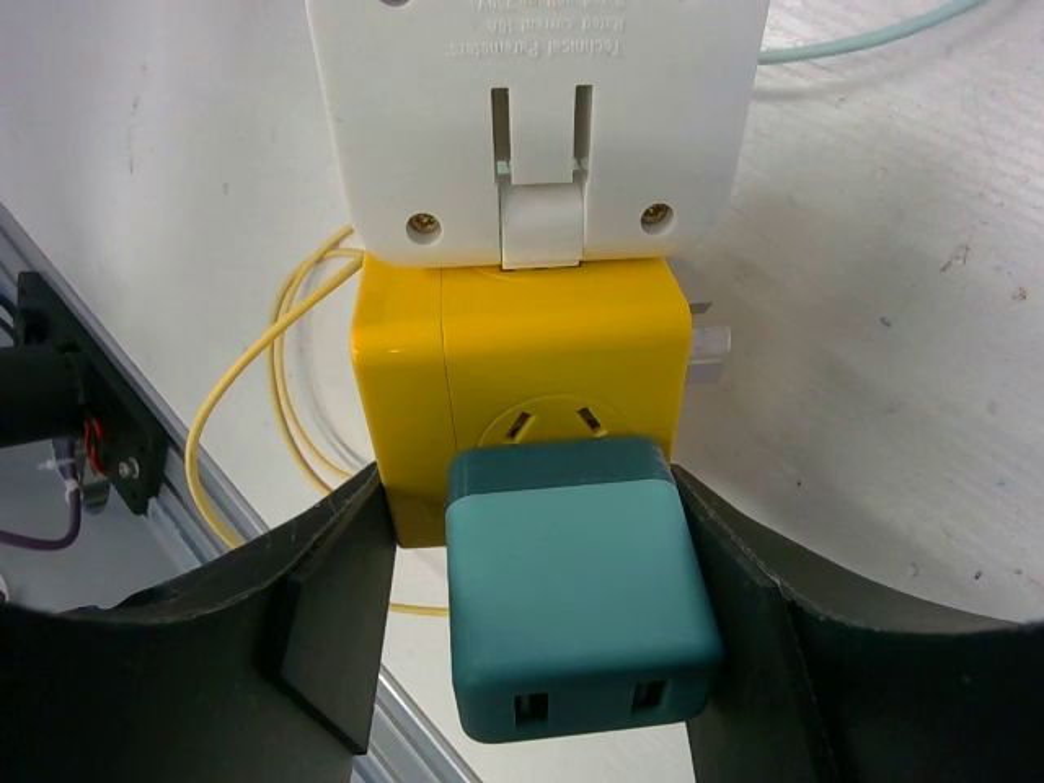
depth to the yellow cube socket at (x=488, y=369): 10.8 cm
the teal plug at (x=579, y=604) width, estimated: 3.9 cm
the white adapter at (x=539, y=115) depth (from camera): 9.2 cm
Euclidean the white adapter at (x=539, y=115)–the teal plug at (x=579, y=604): 7.2 cm
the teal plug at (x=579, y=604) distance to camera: 9.7 cm
